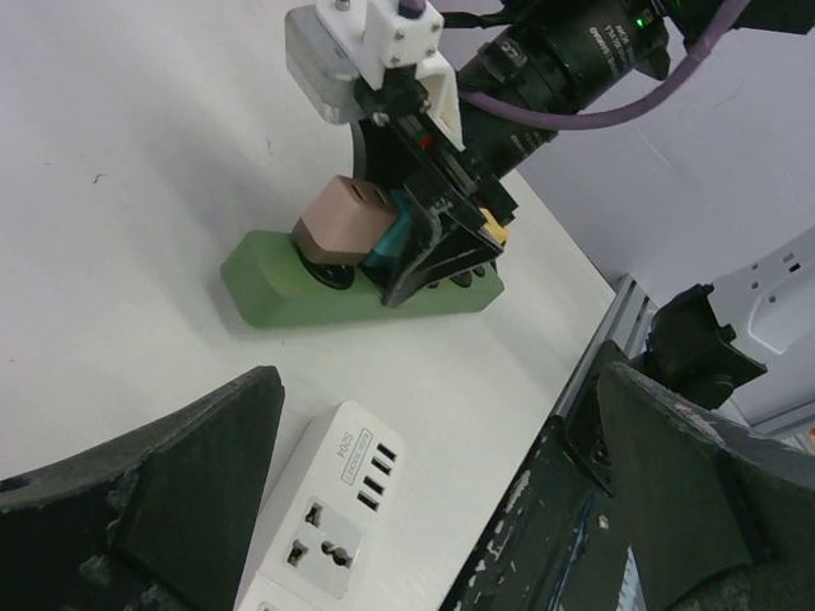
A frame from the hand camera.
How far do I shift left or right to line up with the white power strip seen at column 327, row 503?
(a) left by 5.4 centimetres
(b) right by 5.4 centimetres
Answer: (a)
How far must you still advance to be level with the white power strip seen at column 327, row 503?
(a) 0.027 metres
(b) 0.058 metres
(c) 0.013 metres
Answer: (c)
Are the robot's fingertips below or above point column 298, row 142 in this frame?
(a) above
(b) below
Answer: (b)
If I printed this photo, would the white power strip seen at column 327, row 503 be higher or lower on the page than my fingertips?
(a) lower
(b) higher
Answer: (a)
